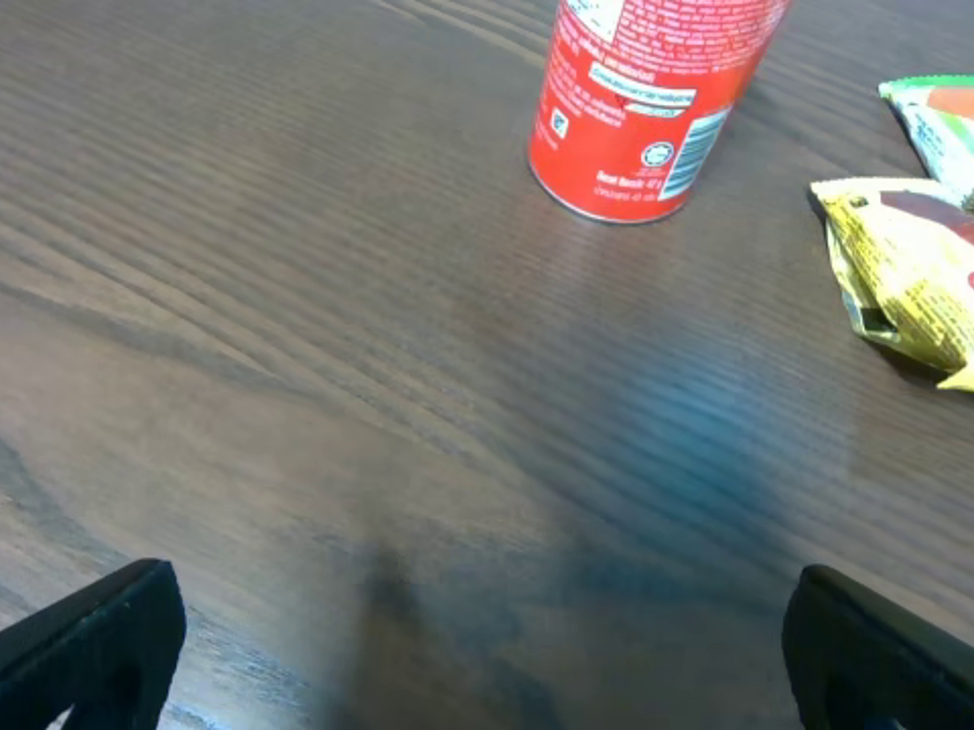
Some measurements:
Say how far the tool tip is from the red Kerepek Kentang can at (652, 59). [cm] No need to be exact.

16

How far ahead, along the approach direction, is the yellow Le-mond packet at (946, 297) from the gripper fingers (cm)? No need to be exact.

13

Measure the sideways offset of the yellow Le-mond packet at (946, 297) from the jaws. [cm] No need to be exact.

right 15

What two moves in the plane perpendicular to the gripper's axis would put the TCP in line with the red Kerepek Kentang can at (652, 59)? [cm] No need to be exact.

right 5; up 7

